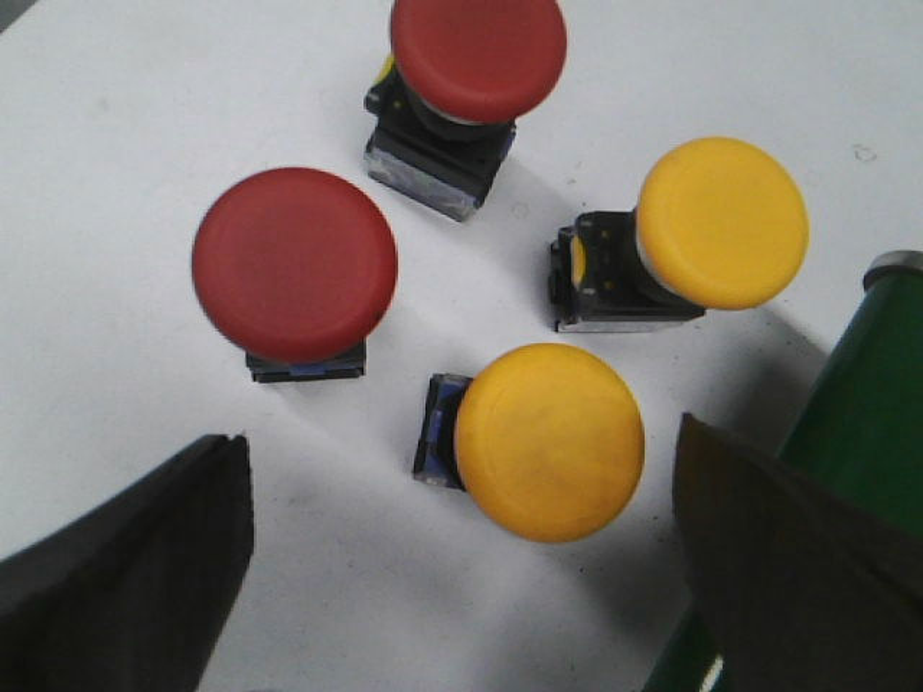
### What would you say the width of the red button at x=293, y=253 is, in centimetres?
about 3.8 cm

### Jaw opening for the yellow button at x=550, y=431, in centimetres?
about 3.8 cm

